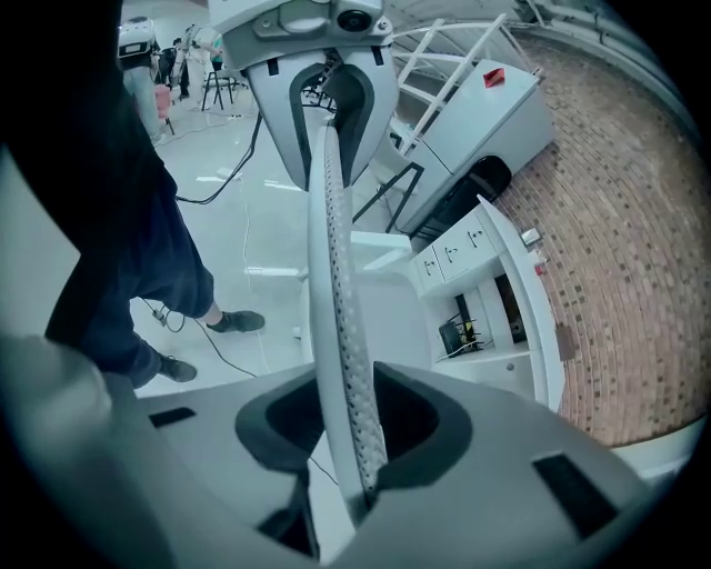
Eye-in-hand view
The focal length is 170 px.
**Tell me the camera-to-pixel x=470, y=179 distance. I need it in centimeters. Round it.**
about 88 cm

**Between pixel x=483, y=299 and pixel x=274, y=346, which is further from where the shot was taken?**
pixel x=483, y=299

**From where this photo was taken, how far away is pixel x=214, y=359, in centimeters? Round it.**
about 61 cm

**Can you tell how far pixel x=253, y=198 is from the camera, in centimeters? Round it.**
about 100 cm

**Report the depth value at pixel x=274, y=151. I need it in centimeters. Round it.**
about 127 cm

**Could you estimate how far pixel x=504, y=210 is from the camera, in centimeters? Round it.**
about 101 cm

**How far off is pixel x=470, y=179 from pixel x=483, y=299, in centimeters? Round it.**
about 88 cm

